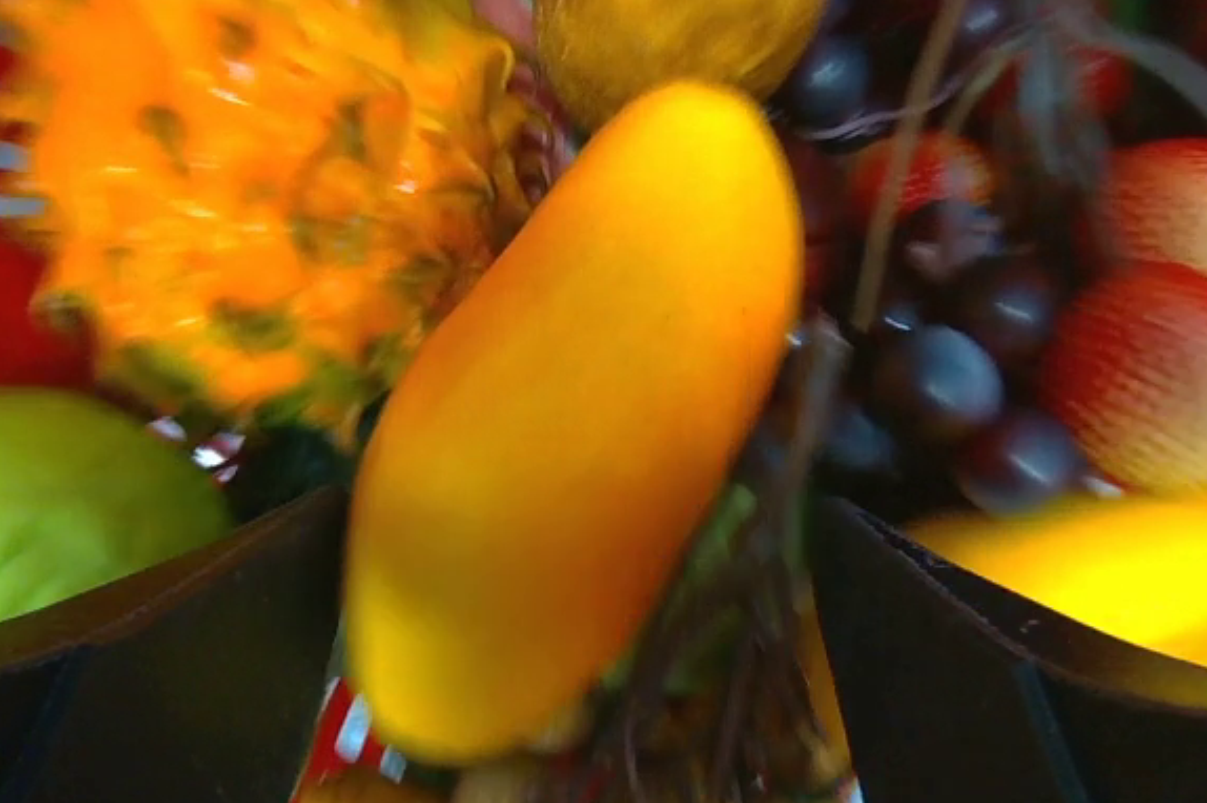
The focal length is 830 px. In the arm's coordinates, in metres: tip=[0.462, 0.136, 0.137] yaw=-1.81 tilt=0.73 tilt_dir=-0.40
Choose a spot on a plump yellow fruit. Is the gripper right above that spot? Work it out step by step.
Plump yellow fruit: pixel (562, 434)
Where the gripper would land: (580, 510)
Error right in the image ≈ -0.006 m
Error up in the image ≈ 0.019 m
Image right, in the arm's axes = (cos(yaw), sin(yaw)) = (cos(-1.81), sin(-1.81)) = (-0.237, -0.972)
Image up, in the arm's axes = (-sin(yaw), cos(yaw)) = (0.972, -0.237)
Move = error right × image right + error up × image up = -0.006 × (-0.237, -0.972) + 0.019 × (0.972, -0.237) = (0.020, 0.001) m
New position = tip + move = (0.462, 0.136) + (0.020, 0.001) = (0.482, 0.137) m
Length of the move = √(0.020² + 0.001²) = 0.02002 m
Lined up (within 0.02 m)? 0.02002 ≥ 0.02, so no
